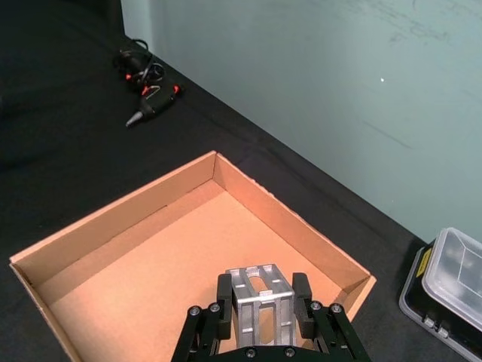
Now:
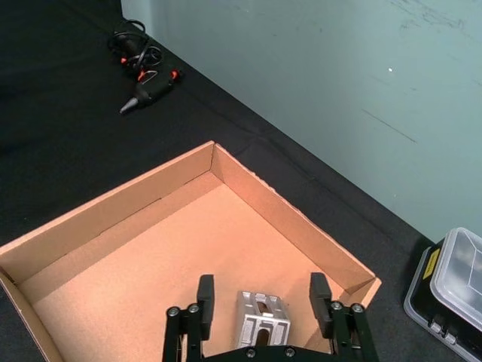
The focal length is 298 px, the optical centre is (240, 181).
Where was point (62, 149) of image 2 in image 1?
[73, 161]
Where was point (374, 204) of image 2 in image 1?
[369, 208]
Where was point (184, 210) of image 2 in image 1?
[189, 216]
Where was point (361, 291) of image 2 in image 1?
[357, 289]
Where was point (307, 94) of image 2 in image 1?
[304, 105]
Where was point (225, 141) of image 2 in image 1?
[226, 151]
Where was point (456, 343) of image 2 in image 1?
[448, 337]
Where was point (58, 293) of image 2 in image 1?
[72, 295]
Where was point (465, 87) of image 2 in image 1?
[453, 96]
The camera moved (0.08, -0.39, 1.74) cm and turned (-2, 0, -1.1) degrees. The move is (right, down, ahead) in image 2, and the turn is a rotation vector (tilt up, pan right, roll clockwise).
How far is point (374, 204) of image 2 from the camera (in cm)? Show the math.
Same point in image 1: (369, 208)
Lens distortion: small
Without the rotation = (369, 208) rotated by (2, 0, 1.1) degrees = (368, 200)
Shift in x = 368 - 374 = -6 px, too small to triangulate
Depth by eye ≈ 34.6 cm
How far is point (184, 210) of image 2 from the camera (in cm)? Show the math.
Same point in image 1: (189, 216)
Lens distortion: small
Without the rotation = (189, 216) rotated by (2, 0, 1.1) degrees = (189, 205)
Shift in x = 189 - 184 = 5 px, too small to triangulate
Depth by eye ≈ 28.7 cm
